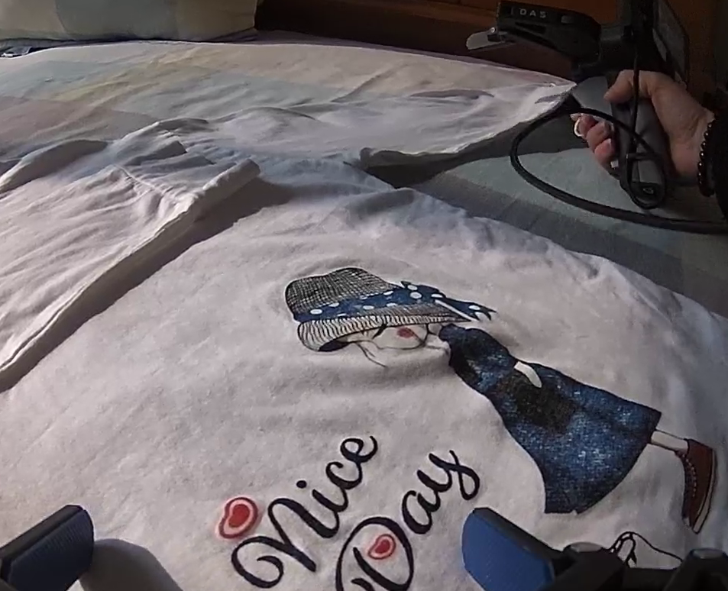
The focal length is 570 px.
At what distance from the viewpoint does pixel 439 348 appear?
213mm

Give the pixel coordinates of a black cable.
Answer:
(591, 199)

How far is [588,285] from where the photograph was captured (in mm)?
276

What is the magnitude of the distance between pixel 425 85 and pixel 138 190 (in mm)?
373

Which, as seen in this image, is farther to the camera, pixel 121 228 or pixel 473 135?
pixel 473 135

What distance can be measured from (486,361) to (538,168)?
243 mm

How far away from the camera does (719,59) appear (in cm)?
70.3

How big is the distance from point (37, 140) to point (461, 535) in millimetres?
433

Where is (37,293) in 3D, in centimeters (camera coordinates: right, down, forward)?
(-14.1, -0.4, 22.1)

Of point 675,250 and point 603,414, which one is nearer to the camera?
point 603,414

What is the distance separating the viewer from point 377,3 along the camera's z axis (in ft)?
2.615

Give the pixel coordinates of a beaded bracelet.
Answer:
(703,159)

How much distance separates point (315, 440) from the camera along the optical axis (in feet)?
0.566

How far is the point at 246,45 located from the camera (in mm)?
741

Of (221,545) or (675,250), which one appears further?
(675,250)

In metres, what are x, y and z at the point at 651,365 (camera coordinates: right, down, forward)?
(0.127, 0.026, 0.226)

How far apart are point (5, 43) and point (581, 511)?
3.840ft

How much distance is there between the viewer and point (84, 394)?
0.578ft

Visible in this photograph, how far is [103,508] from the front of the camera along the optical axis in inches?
5.56
